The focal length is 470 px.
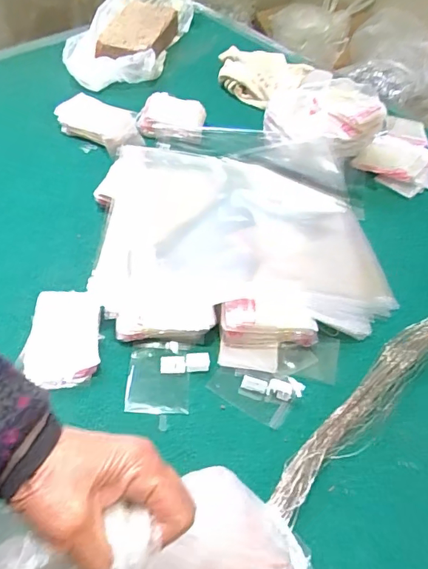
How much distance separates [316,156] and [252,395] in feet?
1.36

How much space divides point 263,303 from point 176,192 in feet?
0.81

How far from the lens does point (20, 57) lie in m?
0.94

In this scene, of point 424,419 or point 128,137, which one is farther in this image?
point 128,137

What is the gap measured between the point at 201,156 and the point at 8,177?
31.8 centimetres

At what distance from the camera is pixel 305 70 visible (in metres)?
0.96

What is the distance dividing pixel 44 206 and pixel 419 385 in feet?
1.86

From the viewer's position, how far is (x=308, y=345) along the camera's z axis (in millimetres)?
569

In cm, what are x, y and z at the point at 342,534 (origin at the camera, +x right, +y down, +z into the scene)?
(12.1, 23.7, 44.3)

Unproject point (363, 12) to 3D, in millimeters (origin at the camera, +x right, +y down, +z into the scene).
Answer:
(547, -995, 1741)

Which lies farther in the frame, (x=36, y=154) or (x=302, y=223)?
(x=36, y=154)

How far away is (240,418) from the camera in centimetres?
51.0

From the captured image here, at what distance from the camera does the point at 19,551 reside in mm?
244

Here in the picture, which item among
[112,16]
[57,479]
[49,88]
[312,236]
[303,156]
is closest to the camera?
[57,479]

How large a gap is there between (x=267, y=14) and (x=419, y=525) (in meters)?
1.77

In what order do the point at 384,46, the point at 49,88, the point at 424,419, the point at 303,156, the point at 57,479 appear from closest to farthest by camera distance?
the point at 57,479 → the point at 424,419 → the point at 303,156 → the point at 49,88 → the point at 384,46

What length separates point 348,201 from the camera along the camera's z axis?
74.5 centimetres

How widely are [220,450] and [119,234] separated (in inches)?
12.00

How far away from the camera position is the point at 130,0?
3.609 ft

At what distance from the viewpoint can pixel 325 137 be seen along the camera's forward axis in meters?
0.70

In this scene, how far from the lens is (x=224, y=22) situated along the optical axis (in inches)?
43.50

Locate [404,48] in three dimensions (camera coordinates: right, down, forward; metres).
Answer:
(0.593, -0.739, 1.489)

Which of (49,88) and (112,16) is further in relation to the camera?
(112,16)
